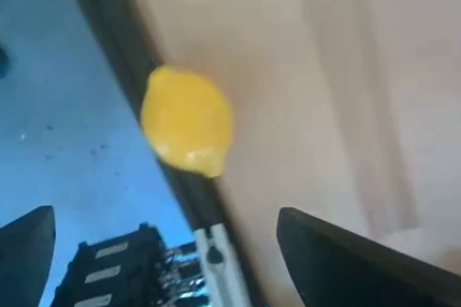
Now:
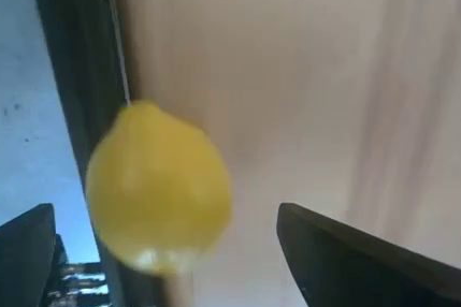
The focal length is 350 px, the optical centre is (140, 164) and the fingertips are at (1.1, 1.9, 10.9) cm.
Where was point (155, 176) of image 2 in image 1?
[178, 108]
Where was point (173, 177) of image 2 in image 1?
[189, 107]
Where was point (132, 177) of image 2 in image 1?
[165, 113]
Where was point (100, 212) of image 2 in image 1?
[155, 138]
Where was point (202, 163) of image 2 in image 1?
[205, 96]
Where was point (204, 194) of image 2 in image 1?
[211, 113]
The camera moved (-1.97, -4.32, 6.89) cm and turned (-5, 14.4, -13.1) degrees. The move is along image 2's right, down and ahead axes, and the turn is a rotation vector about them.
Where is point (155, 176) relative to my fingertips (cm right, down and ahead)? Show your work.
Same point in image 1: (178, 108)
Lens distortion: small
Corrected for the turn = (178, 108) rotated by (5, -14.4, 13.1) degrees = (106, 76)
Shift in y = 76 - 176 = -100 px
Pixels from centre = 76 - 164 = -88 px
Depth = (focal length * move down - pixels from centre * move ahead) / shift = (350 * (-4.32) - (-88) * 6.89) / (-100) = (-1512 - (-606.32)) / (-100) = -905.68 / (-100) = 9.1 cm
Right of the camera = (x - centre x) * depth / focal length = (155 - 140) * 9.1 / 350 = 0.4 cm
Down from the camera = (y - centre y) * depth / focal length = (176 - 164) * 9.1 / 350 = 0.3 cm
Offset = (right, down, depth) - fingertips = (0.4, 0.3, 9.1) - (1.1, 1.9, 10.9) = (-0.7, -1.6, -1.8) cm
Would the fingertips close on that exact spot? no
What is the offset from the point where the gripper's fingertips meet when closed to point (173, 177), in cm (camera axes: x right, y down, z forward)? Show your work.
Same point in image 1: (189, 107)
Lens distortion: small
Corrected for the turn = (189, 107) rotated by (5, -14.4, 13.1) degrees = (117, 79)
Shift in y = 79 - 177 = -98 px
Pixels from centre = 79 - 164 = -85 px
Depth = (focal length * move down - pixels from centre * move ahead) / shift = (350 * (-4.32) - (-85) * 6.89) / (-98) = (-1512 - (-585.65)) / (-98) = -926.35 / (-98) = 9.5 cm
Right of the camera = (x - centre x) * depth / focal length = (173 - 140) * 9.5 / 350 = 0.9 cm
Down from the camera = (y - centre y) * depth / focal length = (177 - 164) * 9.5 / 350 = 0.4 cm
Offset = (right, down, depth) - fingertips = (0.9, 0.4, 9.5) - (1.1, 1.9, 10.9) = (-0.2, -1.5, -1.4) cm
Would the fingertips close on that exact spot? no
